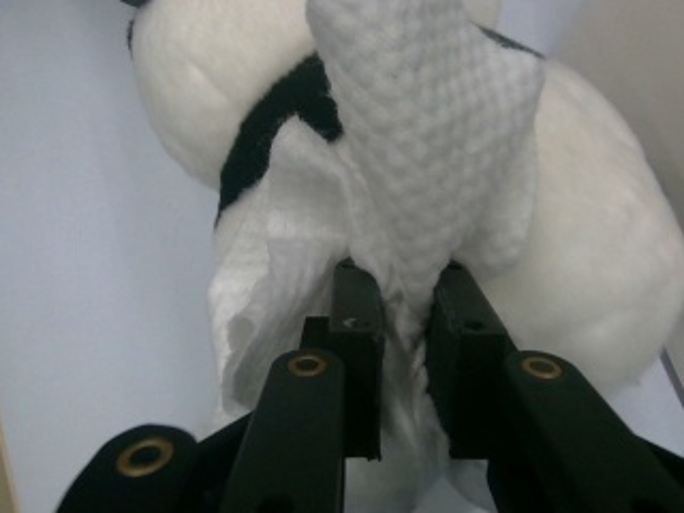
Question: I'm trying to tell which is farther from the camera, point (174, 394) or point (338, 195).
Answer: Point (174, 394).

Question: Next: point (234, 150) or the white textured wet wipe at (432, 161), which is closer to the camera?
Answer: The white textured wet wipe at (432, 161).

Question: Camera distance of point (407, 434)?
Answer: 8.9 cm.

Question: I need to know which is nearer the camera, point (475, 146) or point (667, 127).
Answer: Point (475, 146).

Question: how far away is point (52, 201) from the camera in this shot
Answer: 23.1 cm.

